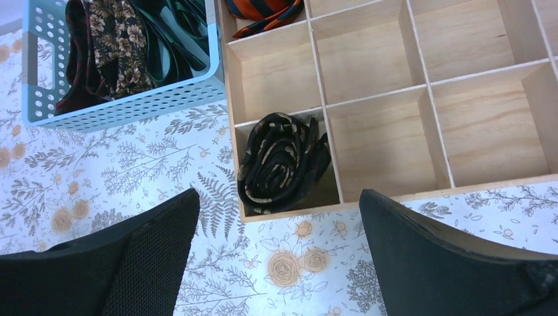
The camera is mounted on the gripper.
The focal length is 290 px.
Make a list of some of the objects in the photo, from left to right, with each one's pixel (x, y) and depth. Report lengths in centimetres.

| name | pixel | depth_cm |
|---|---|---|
| light blue plastic basket | [44, 19] | 42.0 |
| dark red necktie | [87, 88] | 38.1 |
| brown floral necktie | [120, 43] | 38.4 |
| dark green necktie | [190, 15] | 37.9 |
| black rolled necktie | [283, 159] | 30.4 |
| wooden compartment box | [412, 99] | 32.3 |

